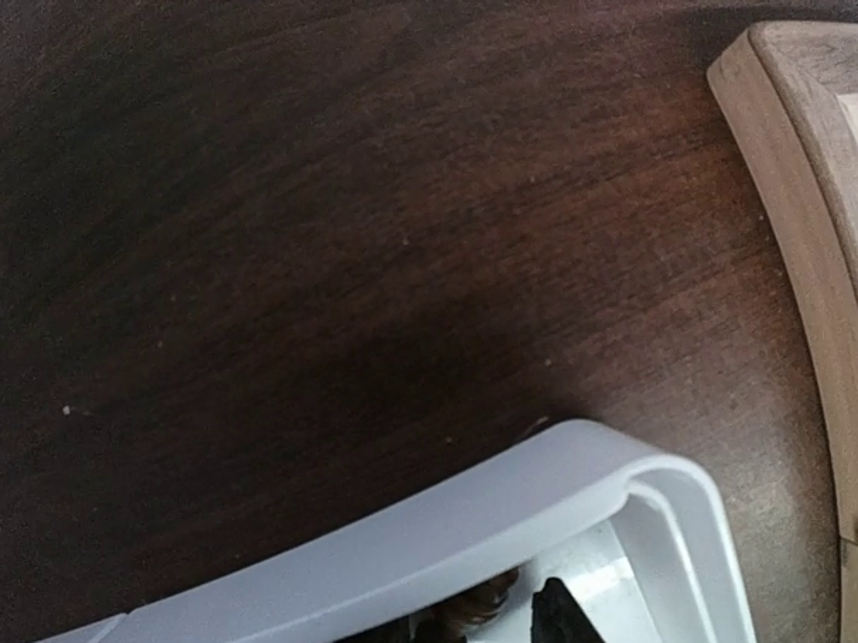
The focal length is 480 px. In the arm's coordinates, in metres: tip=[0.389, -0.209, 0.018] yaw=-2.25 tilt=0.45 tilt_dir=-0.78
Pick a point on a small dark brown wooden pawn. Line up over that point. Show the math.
Small dark brown wooden pawn: pixel (441, 636)
Going straight down, the gripper lands at: (470, 599)
Error right in the picture ≈ -0.007 m
Error up in the picture ≈ -0.006 m
Picture right, in the arm's axes = (cos(yaw), sin(yaw)) = (cos(-2.25), sin(-2.25)) = (-0.628, -0.778)
Picture up, in the arm's axes = (-sin(yaw), cos(yaw)) = (0.778, -0.628)
Move = error right × picture right + error up × picture up = -0.007 × (-0.628, -0.778) + (-0.006) × (0.778, -0.628) = (0.000, 0.009) m
Goal = tip + move = (0.389, -0.209) + (0.000, 0.009) = (0.389, -0.200) m
Distance to move = √(0.000² + 0.009²) = 0.009 m
Lined up before moving (within 0.02 m)? 0.009 < 0.02, so yes
